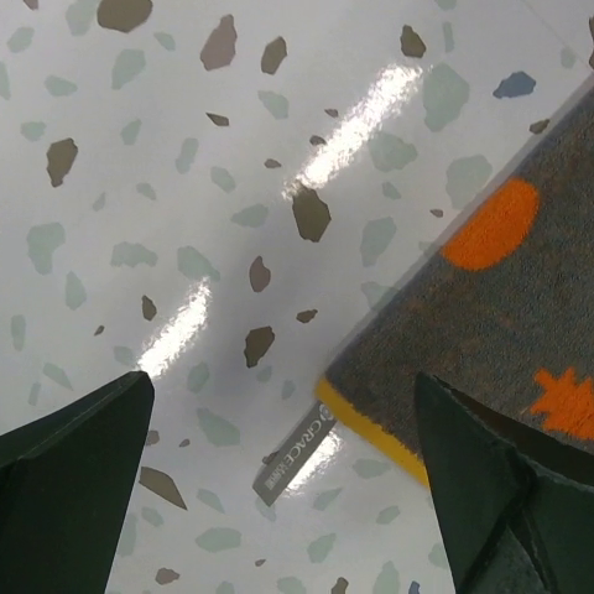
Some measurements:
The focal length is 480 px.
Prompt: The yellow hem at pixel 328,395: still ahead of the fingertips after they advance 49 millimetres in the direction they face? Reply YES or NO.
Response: NO

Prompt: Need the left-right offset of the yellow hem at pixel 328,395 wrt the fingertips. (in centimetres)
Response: right by 1.7 centimetres

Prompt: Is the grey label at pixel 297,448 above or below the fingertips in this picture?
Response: below

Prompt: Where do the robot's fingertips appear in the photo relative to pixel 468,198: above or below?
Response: below

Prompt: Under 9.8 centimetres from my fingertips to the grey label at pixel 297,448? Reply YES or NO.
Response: YES

